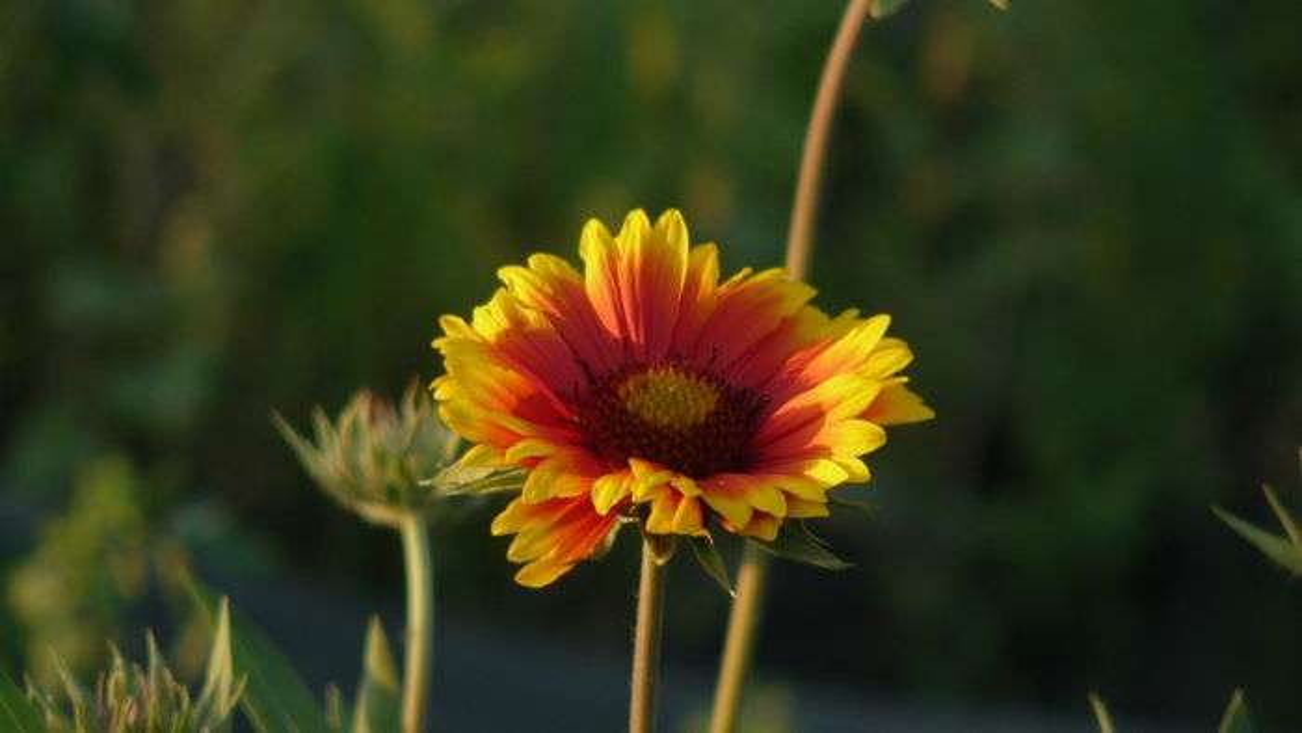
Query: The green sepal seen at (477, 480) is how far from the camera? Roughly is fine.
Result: 47 cm
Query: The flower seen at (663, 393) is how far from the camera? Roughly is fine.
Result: 49 cm
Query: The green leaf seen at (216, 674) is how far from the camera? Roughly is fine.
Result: 48 cm
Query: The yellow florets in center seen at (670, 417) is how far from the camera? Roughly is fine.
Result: 48 cm
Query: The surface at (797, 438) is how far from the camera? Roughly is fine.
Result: 48 cm
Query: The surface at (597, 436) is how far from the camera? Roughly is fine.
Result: 48 cm
